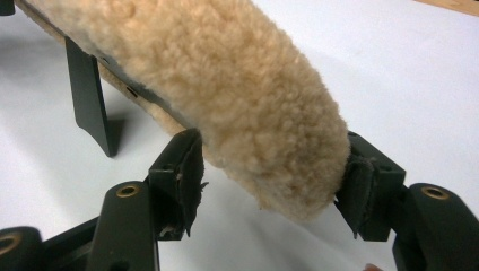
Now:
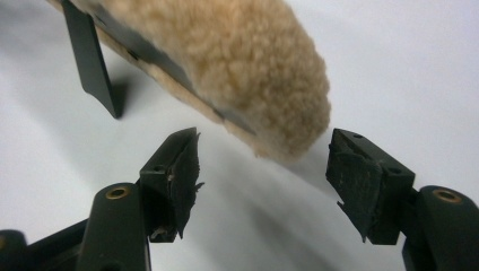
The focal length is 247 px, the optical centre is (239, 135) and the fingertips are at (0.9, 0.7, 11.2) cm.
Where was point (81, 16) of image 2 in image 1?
[84, 55]
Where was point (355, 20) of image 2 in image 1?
[360, 64]
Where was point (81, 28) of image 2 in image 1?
[83, 65]
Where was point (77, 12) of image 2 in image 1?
[80, 52]
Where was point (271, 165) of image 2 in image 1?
[275, 216]
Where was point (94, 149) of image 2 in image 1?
[83, 190]
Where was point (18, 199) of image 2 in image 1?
out of view
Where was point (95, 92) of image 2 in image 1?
[89, 128]
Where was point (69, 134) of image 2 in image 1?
[57, 172]
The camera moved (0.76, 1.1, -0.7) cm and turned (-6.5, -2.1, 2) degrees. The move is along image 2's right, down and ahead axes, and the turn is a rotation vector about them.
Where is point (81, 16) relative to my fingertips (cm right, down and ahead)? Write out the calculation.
Match in image 1: (84, 55)
Lens distortion: small
With the camera's turn undone = (84, 55) rotated by (6.5, 2.1, -2) degrees = (87, 31)
Parallax in y = 31 − 16 = 15 px
Pixels from centre = 31 − 135 = -104 px
Depth = (focal length × move down − pixels from centre × move ahead) / parallax = (247 × 1.1 − (-104) × (-0.7)) / 15 = (271.7 − 72.8) / 15 = 198.9 / 15 = 13.3 cm
Right of the camera = (x − centre x) × depth / focal length = (81 − 239) × 13.3 / 247 = -8.5 cm
Down from the camera = (y − centre y) × depth / focal length = (16 − 135) × 13.3 / 247 = -6.4 cm
Offset = (right, down, depth) − fingertips = (-8.5, -6.4, 13.3) − (0.9, 0.7, 11.2) = (-9.4, -7.1, 2.1) cm
Between the fingers? no
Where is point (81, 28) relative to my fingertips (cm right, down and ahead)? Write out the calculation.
Match in image 1: (83, 65)
Lens distortion: small
With the camera's turn undone = (83, 65) rotated by (6.5, 2.1, -2) degrees = (87, 41)
Parallax in y = 41 − 28 = 13 px
Pixels from centre = 41 − 135 = -94 px
Depth = (focal length × move down − pixels from centre × move ahead) / parallax = (247 × 1.1 − (-94) × (-0.7)) / 13 = (271.7 − 65.8) / 13 = 205.9 / 13 = 15.8 cm
Right of the camera = (x − centre x) × depth / focal length = (81 − 239) × 15.8 / 247 = -10.1 cm
Down from the camera = (y − centre y) × depth / focal length = (28 − 135) × 15.8 / 247 = -6.8 cm
Offset = (right, down, depth) − fingertips = (-10.1, -6.8, 15.8) − (0.9, 0.7, 11.2) = (-11.0, -7.5, 4.6) cm
Between the fingers? no
